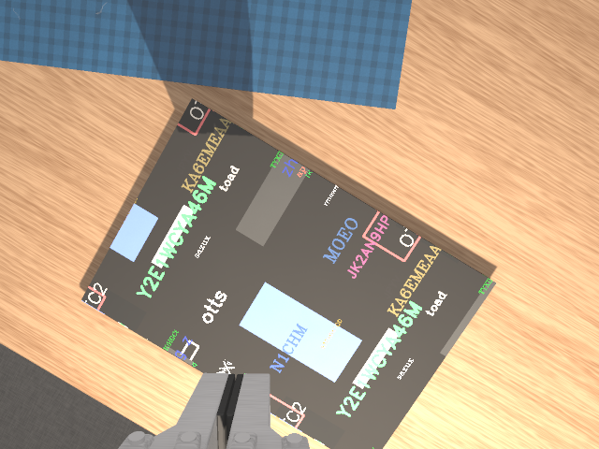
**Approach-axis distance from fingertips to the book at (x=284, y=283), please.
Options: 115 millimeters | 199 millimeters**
115 millimeters

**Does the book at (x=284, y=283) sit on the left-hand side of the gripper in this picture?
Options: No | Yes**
No

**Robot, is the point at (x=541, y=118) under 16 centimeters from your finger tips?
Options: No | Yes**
No

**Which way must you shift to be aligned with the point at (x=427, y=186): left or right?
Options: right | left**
right

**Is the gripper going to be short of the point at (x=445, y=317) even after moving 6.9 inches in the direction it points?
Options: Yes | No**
No

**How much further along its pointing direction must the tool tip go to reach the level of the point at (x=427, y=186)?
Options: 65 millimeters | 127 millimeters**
127 millimeters

